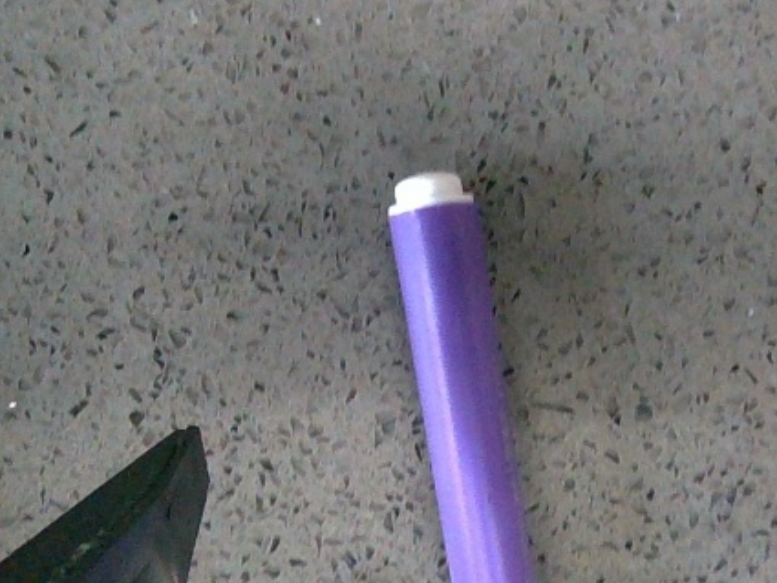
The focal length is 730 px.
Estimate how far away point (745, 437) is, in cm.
14.1
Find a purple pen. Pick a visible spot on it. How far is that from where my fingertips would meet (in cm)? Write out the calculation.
Where the fingertips would meet: at (492, 460), depth ≈ 10.2 cm
Purple pen: at (437, 240), depth ≈ 12.6 cm
Ahead = object depth - fingertip depth = 12.6 - 10.2 = 2.4 cm
Right of the fingertips ≈ -0.7 cm
Down from the fingertips ≈ -3.3 cm
Total distance = √(ahead² + right² + down²) = √(2.4² + (-0.7)² + (-3.3)²) = 4.1 cm
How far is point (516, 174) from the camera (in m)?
0.138
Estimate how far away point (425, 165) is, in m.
0.138
